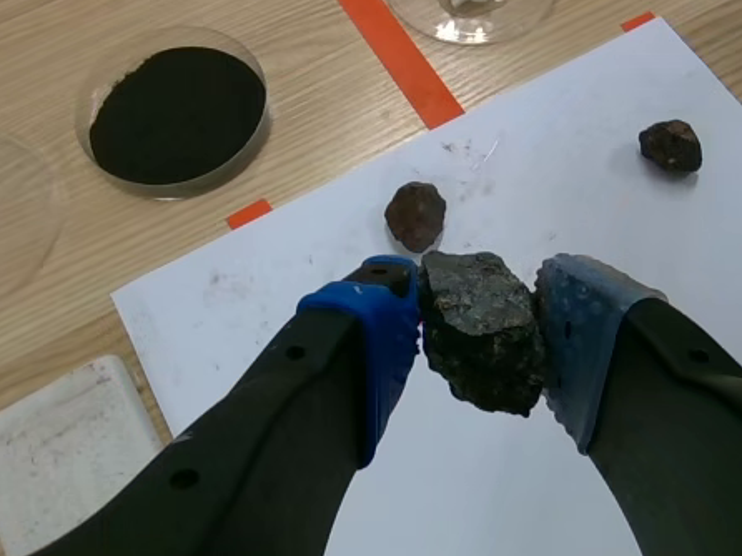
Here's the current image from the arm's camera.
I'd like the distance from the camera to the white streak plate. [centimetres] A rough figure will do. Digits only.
24
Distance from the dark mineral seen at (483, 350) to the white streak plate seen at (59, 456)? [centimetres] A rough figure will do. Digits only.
19
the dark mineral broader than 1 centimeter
Yep.
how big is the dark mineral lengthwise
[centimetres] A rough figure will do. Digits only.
3
